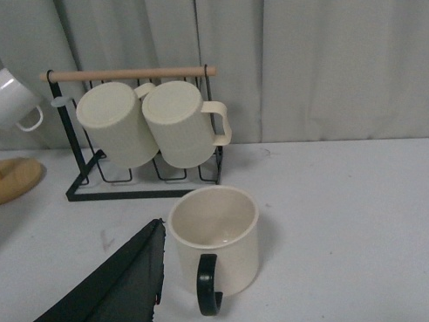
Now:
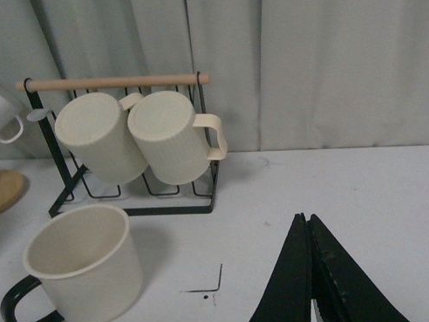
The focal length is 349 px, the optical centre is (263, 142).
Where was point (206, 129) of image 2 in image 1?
[212, 116]
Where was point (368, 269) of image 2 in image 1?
[360, 243]
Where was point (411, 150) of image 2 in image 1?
[403, 142]
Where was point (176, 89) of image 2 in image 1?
[185, 80]
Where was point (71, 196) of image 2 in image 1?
[86, 180]
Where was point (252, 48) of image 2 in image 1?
[254, 44]
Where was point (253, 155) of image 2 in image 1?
[255, 146]
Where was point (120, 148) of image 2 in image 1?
[135, 132]
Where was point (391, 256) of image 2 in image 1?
[382, 233]
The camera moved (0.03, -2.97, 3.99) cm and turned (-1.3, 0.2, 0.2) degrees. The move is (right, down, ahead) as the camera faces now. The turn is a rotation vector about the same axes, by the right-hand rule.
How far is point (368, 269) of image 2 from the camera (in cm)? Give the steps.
In image 1: (360, 243)
Lens distortion: small
Without the rotation = (360, 243) rotated by (1.3, -0.2, -0.2) degrees = (358, 234)
Parallax in y = 234 − 269 = -35 px
Pixels from centre = 234 − 142 = 92 px
Depth = (focal length × move down − pixels from centre × move ahead) ÷ parallax = (349 × (-2.97) − 92 × 3.99) ÷ (-35) = (-1036.53 − 367.08) ÷ (-35) = -1403.61 ÷ (-35) = 40.1 cm
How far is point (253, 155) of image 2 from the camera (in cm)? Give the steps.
In image 1: (255, 146)
Lens distortion: small
Without the rotation = (255, 146) rotated by (1.3, -0.2, -0.2) degrees = (254, 138)
Parallax in y = 138 − 155 = -17 px
Pixels from centre = 138 − 142 = -4 px
Depth = (focal length × move down − pixels from centre × move ahead) ÷ parallax = (349 × (-2.97) − (-4) × 3.99) ÷ (-17) = (-1036.53 − (-15.96)) ÷ (-17) = -1020.57 ÷ (-17) = 60.0 cm
